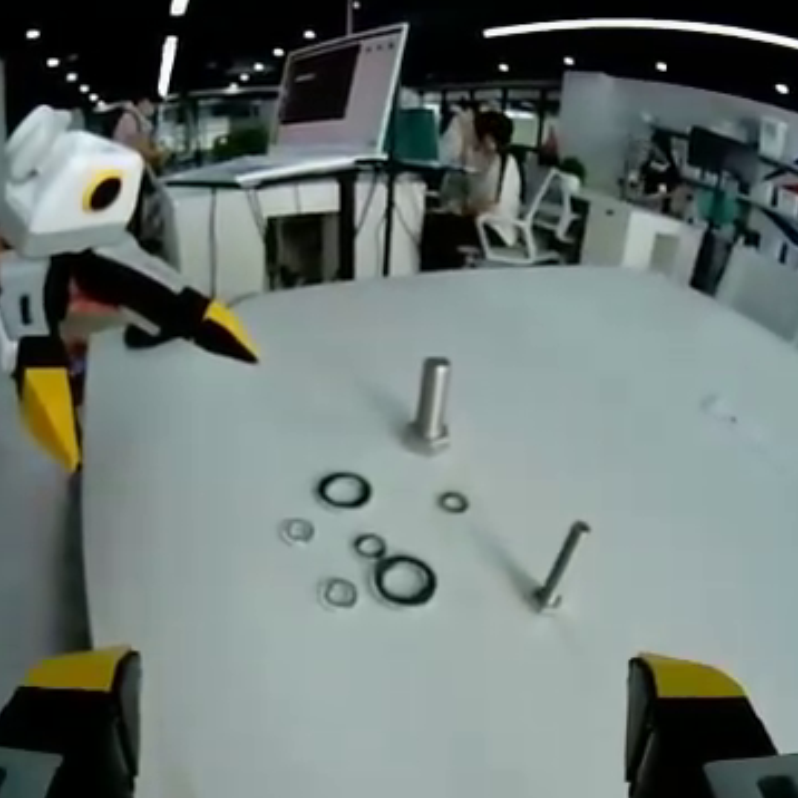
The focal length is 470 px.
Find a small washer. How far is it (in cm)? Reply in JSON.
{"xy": [402, 562], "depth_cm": 25.7}
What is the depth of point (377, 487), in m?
0.31
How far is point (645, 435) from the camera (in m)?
0.37
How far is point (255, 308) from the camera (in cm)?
56.1
